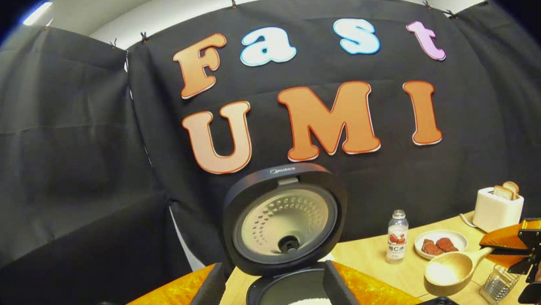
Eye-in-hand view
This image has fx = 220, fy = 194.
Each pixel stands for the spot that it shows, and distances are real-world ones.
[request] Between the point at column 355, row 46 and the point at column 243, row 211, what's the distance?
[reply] Straight line: 832 mm.
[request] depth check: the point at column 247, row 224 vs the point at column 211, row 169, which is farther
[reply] That's the point at column 211, row 169.
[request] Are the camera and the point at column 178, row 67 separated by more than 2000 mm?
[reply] no
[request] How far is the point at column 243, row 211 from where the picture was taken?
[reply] I'd say 321 mm.
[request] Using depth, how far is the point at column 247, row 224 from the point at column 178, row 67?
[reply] Approximately 935 mm.
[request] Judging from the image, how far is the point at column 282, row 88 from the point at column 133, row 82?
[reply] About 847 mm, straight-line.
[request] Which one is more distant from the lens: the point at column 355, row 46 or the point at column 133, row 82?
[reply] The point at column 133, row 82 is the more distant one.
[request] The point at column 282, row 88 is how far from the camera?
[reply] Close to 807 mm.
